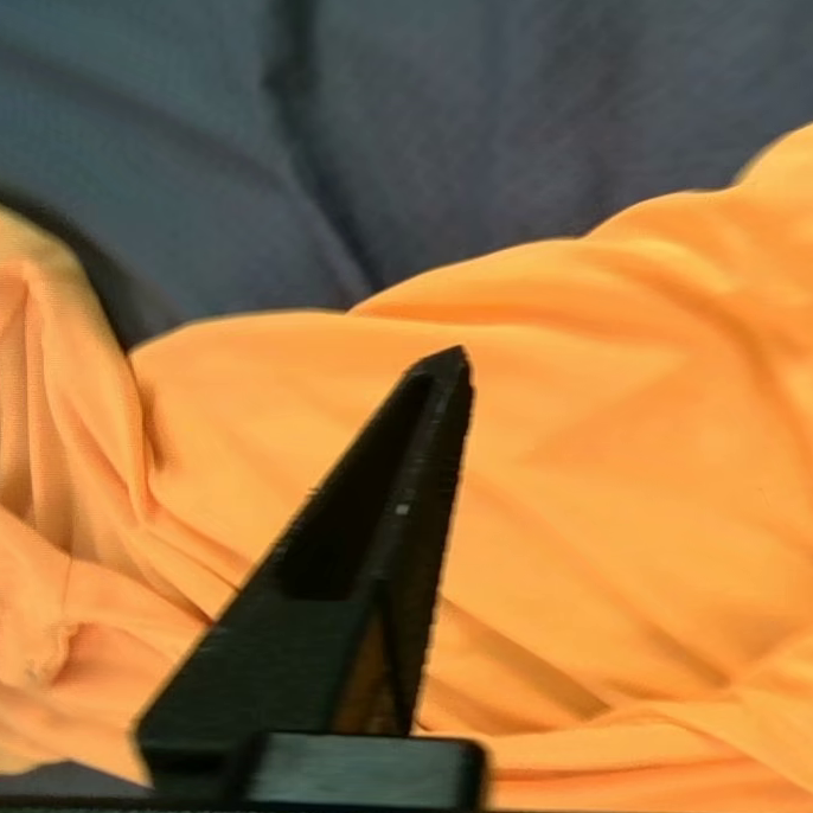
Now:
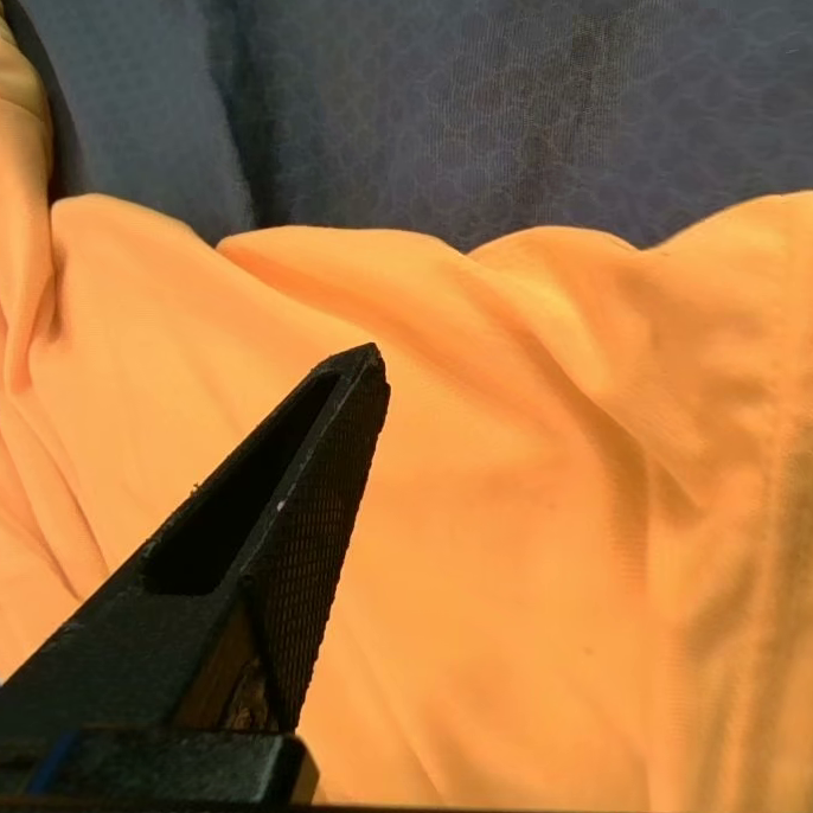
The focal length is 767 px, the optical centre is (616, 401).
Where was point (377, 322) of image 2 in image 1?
[527, 316]
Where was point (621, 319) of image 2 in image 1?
[728, 237]
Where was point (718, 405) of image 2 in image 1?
[812, 265]
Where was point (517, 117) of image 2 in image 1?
[579, 140]
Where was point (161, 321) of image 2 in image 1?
[312, 392]
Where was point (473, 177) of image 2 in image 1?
[557, 192]
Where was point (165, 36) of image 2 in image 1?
[221, 175]
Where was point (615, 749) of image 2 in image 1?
out of view
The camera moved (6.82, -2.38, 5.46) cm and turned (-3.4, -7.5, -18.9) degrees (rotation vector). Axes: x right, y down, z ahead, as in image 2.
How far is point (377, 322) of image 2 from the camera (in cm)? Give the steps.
In image 1: (527, 316)
Lens distortion: small
Without the rotation = (527, 316) rotated by (3.4, 7.5, 18.9) degrees = (666, 263)
Disparity in x = 666 - 377 = 289 px
Pixels from centre = 666 - 616 = 50 px
Depth = (focal length * move right - pixels from centre * move ahead) / disparity = (767 * 6.82 - 50 * 5.46) / 289 = (5230.94 - 273) / 289 = 4957.94 / 289 = 17.2 cm
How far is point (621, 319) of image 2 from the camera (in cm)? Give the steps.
In image 1: (728, 237)
Lens distortion: small
Without the rotation = (728, 237) rotated by (3.4, 7.5, 18.9) degrees = (891, 248)
Disparity in x = 891 - 621 = 270 px
Pixels from centre = 891 - 616 = 275 px
Depth = (focal length * move right - pixels from centre * move ahead) / disparity = (767 * 6.82 - 275 * 5.46) / 270 = (5230.94 - 1501.5) / 270 = 3729.44 / 270 = 13.8 cm
